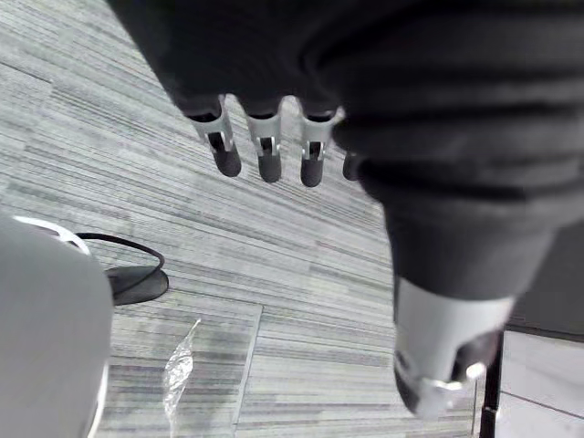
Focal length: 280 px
| distance from camera to the surface at (366, 243) | 77.5 centimeters |
| distance from camera to the surface at (406, 141) | 4.8 centimeters |
| distance from camera to the surface at (349, 335) | 72.8 centimeters |
| distance from camera to the surface at (154, 154) | 53.6 centimeters |
| distance from camera to the surface at (136, 342) | 50.0 centimeters |
| distance from camera to the surface at (330, 361) | 69.4 centimeters |
